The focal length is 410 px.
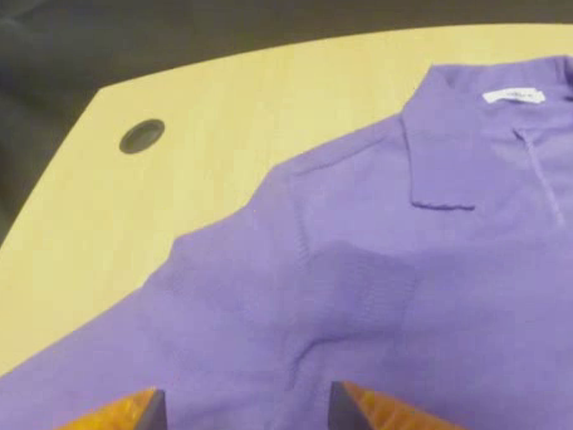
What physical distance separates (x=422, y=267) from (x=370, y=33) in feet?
1.20

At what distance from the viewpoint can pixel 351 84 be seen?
15.31 inches

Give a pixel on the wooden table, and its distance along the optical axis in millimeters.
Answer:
[184, 200], 347 millimeters

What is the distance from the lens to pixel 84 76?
0.59 metres

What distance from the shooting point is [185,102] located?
467 millimetres

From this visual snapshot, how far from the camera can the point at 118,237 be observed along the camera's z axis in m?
0.34

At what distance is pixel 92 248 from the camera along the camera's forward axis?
342 millimetres

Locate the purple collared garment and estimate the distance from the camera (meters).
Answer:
(498, 277), 0.205 meters

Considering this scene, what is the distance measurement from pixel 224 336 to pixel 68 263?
0.651ft

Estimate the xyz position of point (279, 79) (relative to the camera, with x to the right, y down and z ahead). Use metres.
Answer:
(-0.003, -0.169, 0.436)

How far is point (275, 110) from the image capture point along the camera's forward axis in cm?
39.8

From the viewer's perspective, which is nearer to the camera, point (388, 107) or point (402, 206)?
point (402, 206)

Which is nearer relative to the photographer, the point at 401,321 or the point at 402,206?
the point at 401,321

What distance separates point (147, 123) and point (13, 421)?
1.266ft

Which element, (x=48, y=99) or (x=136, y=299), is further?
(x=48, y=99)

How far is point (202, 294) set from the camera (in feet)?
0.82

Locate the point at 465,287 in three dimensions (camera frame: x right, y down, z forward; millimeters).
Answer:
(97, 41, 205)

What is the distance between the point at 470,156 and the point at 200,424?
261 millimetres

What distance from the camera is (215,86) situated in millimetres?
472
